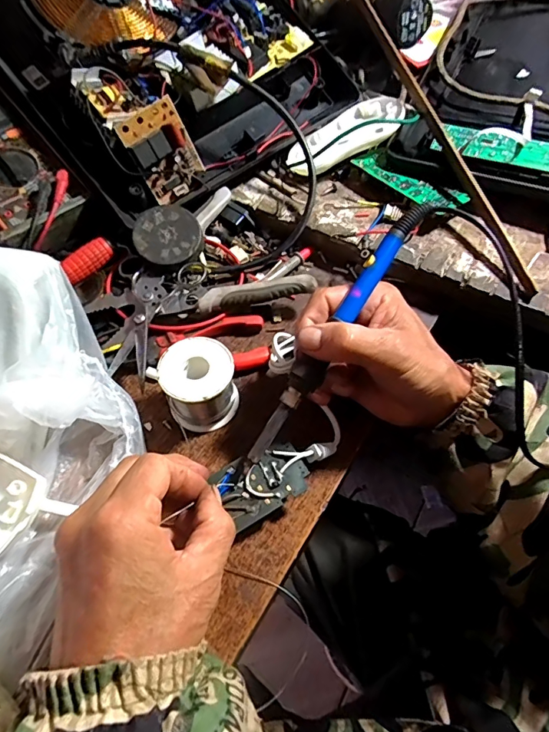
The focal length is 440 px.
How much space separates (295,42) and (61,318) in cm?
37.4

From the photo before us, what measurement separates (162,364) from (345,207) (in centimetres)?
24.0

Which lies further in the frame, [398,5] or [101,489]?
[398,5]

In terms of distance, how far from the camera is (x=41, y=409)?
25.6cm

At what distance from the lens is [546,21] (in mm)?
597

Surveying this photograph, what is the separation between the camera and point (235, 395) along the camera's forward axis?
1.130 ft

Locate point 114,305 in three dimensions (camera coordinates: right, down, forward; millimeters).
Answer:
(-135, -50, 369)

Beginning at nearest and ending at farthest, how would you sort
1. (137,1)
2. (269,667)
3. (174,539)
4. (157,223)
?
1. (174,539)
2. (157,223)
3. (137,1)
4. (269,667)

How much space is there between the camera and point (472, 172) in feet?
1.289

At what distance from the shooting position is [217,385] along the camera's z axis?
293mm

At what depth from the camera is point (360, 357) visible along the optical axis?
26.2cm

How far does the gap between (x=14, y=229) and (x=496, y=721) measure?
59.0 centimetres

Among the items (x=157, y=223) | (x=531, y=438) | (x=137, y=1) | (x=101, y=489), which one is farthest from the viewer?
(x=137, y=1)

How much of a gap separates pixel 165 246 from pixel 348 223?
0.169 m

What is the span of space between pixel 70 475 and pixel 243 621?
154mm

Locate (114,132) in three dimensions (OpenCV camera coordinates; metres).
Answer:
(-0.140, -0.203, 0.383)

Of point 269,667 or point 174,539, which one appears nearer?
point 174,539

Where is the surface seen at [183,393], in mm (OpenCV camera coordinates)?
(-61, 18, 291)

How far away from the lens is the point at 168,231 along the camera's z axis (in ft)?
1.233

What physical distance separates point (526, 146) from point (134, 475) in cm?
43.0

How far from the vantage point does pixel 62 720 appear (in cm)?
17.7

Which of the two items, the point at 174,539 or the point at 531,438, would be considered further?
the point at 531,438

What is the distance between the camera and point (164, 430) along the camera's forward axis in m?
0.329
